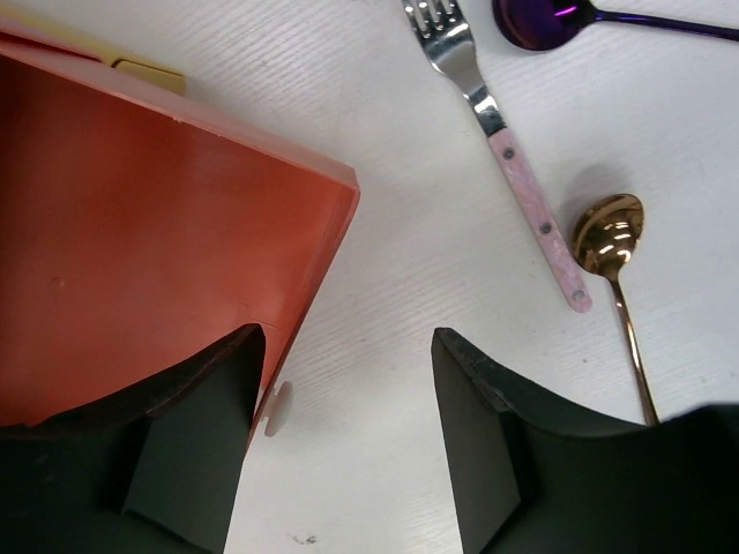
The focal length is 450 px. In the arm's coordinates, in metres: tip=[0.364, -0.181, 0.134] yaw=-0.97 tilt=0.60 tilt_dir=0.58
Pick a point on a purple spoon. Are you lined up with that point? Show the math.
Purple spoon: at (532, 23)
Spot straight below the gripper: (353, 257)
Error right in the image ≈ 0.081 m
Error up in the image ≈ 0.114 m
Image right, in the arm's axes = (cos(yaw), sin(yaw)) = (cos(-0.97), sin(-0.97)) = (0.565, -0.825)
Image up, in the arm's axes = (-sin(yaw), cos(yaw)) = (0.825, 0.565)
Move = error right · image right + error up · image up = 0.081 · (0.565, -0.825) + 0.114 · (0.825, 0.565) = (0.140, -0.002) m
Target = tip + move = (0.364, -0.181) + (0.140, -0.002) = (0.504, -0.183) m
Distance to move = √(0.140² + (-0.002)²) = 0.140 m
Lined up (within 0.02 m)? 0.140 ≥ 0.02, so no
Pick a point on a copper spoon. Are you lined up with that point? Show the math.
Copper spoon: at (606, 233)
Spot straight below the gripper: (353, 257)
Error right in the image ≈ 0.128 m
Error up in the image ≈ 0.020 m
Image right, in the arm's axes = (cos(yaw), sin(yaw)) = (cos(-0.97), sin(-0.97)) = (0.565, -0.825)
Image up, in the arm's axes = (-sin(yaw), cos(yaw)) = (0.825, 0.565)
Move = error right · image right + error up · image up = 0.128 · (0.565, -0.825) + 0.020 · (0.825, 0.565) = (0.089, -0.094) m
Target = tip + move = (0.364, -0.181) + (0.089, -0.094) = (0.453, -0.275) m
Distance to move = √(0.089² + (-0.094)²) = 0.129 m
Lined up (within 0.02 m)? 0.129 ≥ 0.02, so no
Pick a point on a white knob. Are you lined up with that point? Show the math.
White knob: at (278, 409)
Spot straight below the gripper: (353, 257)
Error right in the image ≈ -0.049 m
Error up in the image ≈ -0.103 m
Image right, in the arm's axes = (cos(yaw), sin(yaw)) = (cos(-0.97), sin(-0.97)) = (0.565, -0.825)
Image up, in the arm's axes = (-sin(yaw), cos(yaw)) = (0.825, 0.565)
Move = error right · image right + error up · image up = -0.049 · (0.565, -0.825) + (-0.103) · (0.825, 0.565) = (-0.113, -0.018) m
Target = tip + move = (0.364, -0.181) + (-0.113, -0.018) = (0.251, -0.199) m
Distance to move = √((-0.113)² + (-0.018)²) = 0.114 m
Lined up (within 0.02 m)? 0.114 ≥ 0.02, so no
